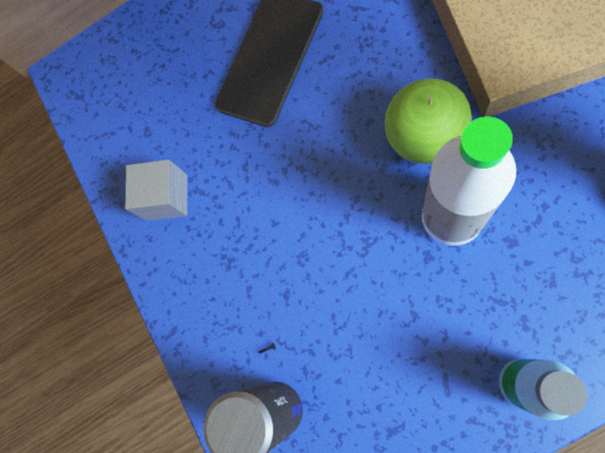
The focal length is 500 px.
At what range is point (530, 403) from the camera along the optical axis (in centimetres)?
37.4

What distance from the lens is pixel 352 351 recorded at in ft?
1.591

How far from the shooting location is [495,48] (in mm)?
494

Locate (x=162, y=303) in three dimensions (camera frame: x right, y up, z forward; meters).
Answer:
(-0.151, -0.083, 0.531)

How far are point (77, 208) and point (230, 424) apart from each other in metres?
1.486

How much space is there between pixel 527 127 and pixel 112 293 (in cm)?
136.9

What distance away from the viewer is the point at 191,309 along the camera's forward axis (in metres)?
0.524

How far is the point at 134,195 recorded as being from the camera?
0.513 metres

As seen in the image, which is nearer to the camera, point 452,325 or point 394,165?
point 452,325

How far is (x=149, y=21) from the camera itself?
623mm

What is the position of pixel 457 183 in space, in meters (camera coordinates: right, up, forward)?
(0.108, 0.030, 0.355)

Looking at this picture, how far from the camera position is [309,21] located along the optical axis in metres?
0.572

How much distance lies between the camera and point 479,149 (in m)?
0.319

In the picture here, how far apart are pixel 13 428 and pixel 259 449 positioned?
152.2cm

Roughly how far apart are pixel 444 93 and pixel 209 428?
13.55 inches
